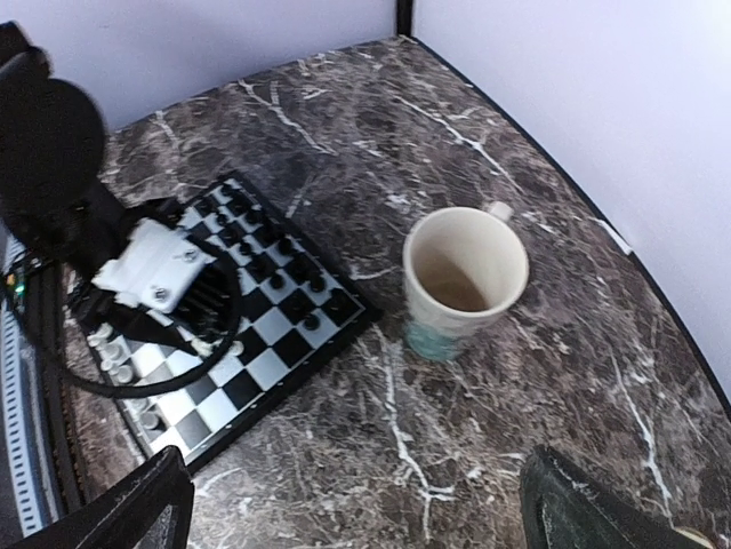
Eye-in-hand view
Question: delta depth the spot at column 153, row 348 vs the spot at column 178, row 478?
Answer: 0.287 m

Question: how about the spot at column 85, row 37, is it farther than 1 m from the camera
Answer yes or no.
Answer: No

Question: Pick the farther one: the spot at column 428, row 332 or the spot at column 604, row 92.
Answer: The spot at column 604, row 92

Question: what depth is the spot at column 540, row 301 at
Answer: 0.407 m

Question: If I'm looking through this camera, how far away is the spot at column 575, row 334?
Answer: 0.385 m

